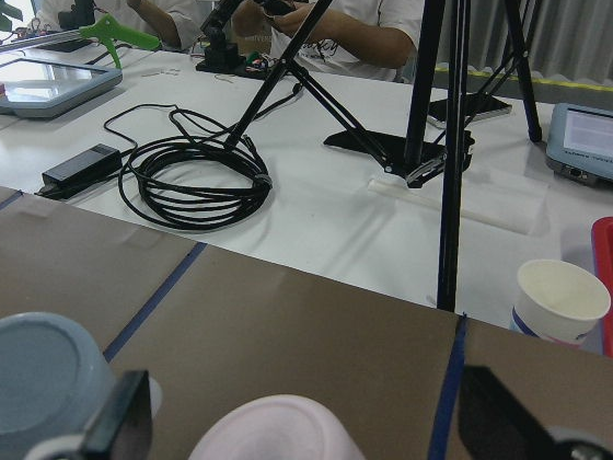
The lateral correction needed for the paper cup at (563, 300) is to the right.
Counting only the direction the gripper points, the paper cup at (563, 300) is ahead of the jaw tips by 253 mm.
